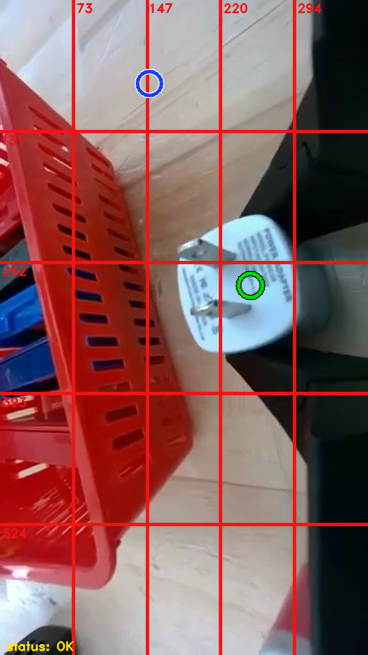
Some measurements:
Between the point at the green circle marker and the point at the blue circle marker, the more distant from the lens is the point at the blue circle marker.
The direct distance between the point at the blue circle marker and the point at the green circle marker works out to 12.4 cm.
